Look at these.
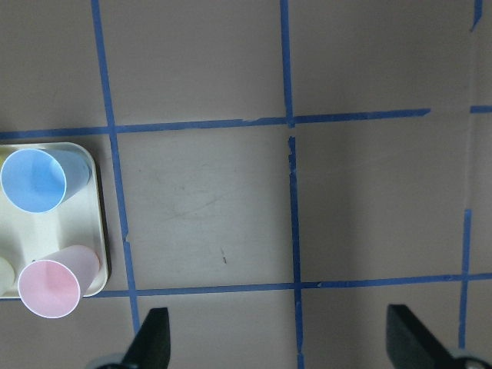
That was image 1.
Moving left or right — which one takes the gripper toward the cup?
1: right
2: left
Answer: 2
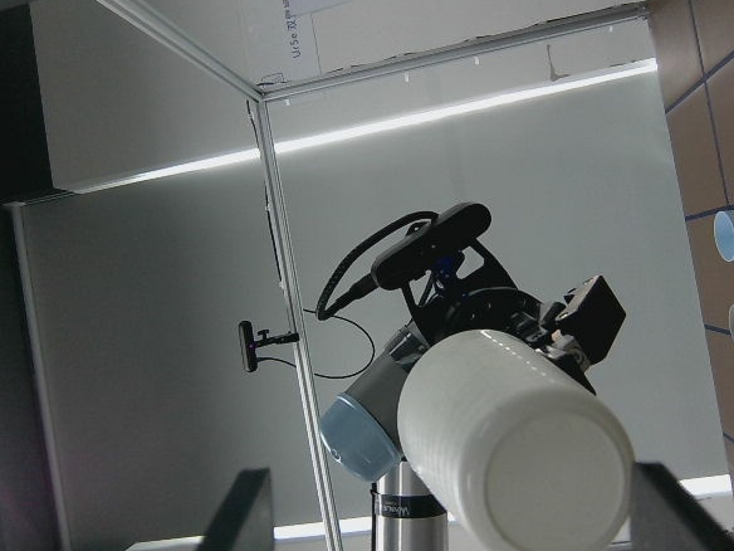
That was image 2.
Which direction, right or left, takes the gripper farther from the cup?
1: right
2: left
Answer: 2
